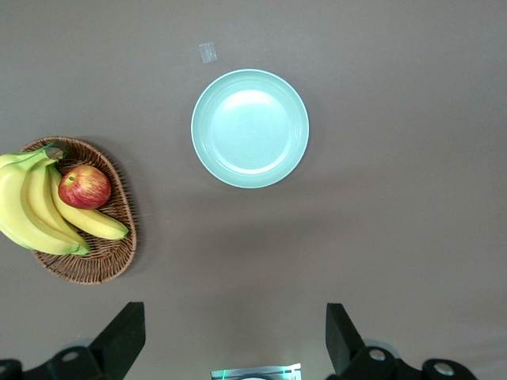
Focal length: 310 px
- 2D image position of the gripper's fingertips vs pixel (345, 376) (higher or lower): higher
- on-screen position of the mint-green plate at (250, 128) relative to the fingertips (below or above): above
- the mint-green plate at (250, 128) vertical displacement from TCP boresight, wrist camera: up by 14.2 centimeters
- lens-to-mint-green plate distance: 53.2 centimeters
